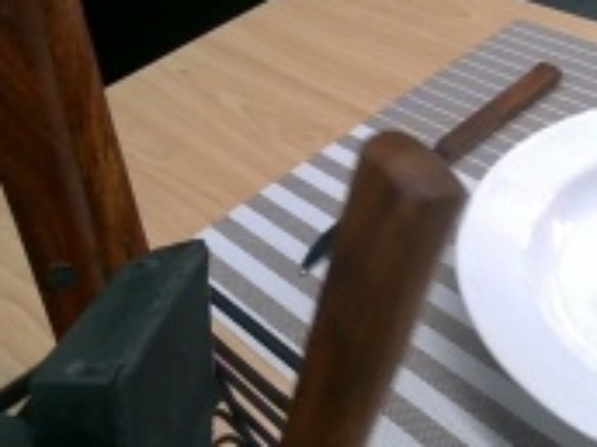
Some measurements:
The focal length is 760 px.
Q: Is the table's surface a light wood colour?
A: Yes, the table's surface is a light wood colour.
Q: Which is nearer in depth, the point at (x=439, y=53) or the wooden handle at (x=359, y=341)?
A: wooden handle at (x=359, y=341)
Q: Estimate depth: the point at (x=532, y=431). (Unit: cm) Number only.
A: 28.0
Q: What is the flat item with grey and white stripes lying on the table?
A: It is a striped placemat.
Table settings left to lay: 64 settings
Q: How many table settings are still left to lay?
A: 64 settings
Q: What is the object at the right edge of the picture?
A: It is a white plate.
